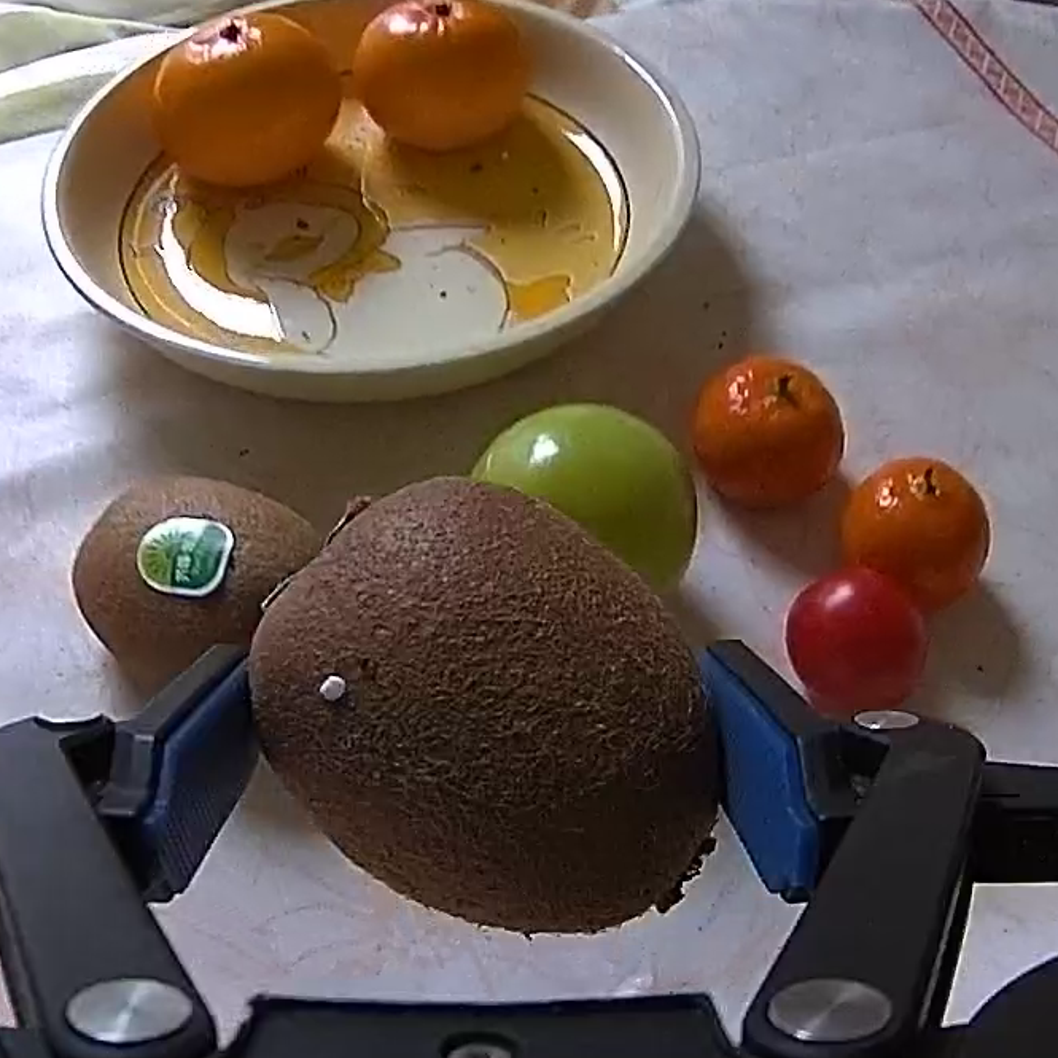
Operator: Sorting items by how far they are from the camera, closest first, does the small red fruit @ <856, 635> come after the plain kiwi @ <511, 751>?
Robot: yes
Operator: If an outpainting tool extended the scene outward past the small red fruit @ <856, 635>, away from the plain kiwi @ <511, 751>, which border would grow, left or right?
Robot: right
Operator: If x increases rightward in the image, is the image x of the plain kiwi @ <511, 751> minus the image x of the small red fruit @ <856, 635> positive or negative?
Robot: negative
